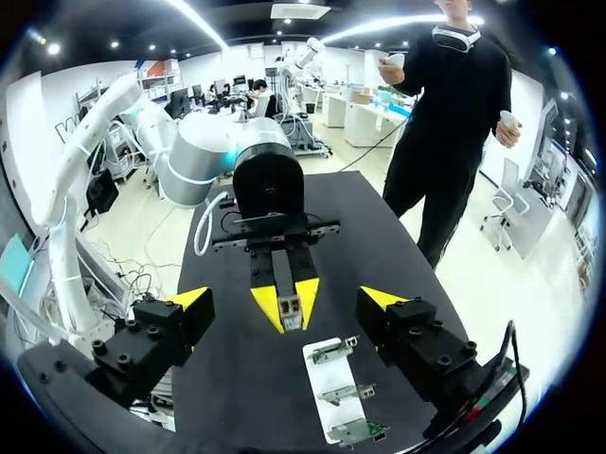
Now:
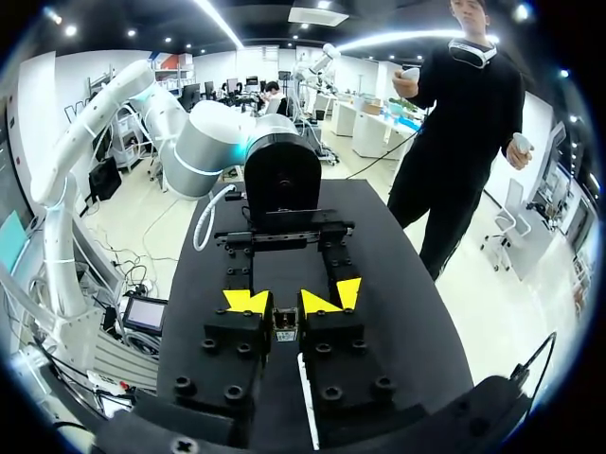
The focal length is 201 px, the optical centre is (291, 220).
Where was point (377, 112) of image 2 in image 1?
[366, 101]
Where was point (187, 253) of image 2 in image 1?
[189, 259]
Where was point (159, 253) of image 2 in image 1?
[162, 261]
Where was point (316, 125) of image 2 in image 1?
[307, 119]
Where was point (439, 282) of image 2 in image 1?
[440, 266]
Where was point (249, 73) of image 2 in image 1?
[236, 72]
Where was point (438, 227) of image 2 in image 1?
[434, 213]
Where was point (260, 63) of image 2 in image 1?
[247, 62]
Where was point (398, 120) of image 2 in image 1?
[388, 108]
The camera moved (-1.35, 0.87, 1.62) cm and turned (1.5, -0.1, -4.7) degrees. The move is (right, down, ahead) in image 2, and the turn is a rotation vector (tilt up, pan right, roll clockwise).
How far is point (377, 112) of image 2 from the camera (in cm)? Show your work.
In image 1: (366, 101)
Lens distortion: too large to triangulate
Estimated depth: about 260.9 cm
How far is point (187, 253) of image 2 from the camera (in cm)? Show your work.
In image 1: (189, 259)
Lens distortion: too large to triangulate
Estimated depth: about 48.9 cm
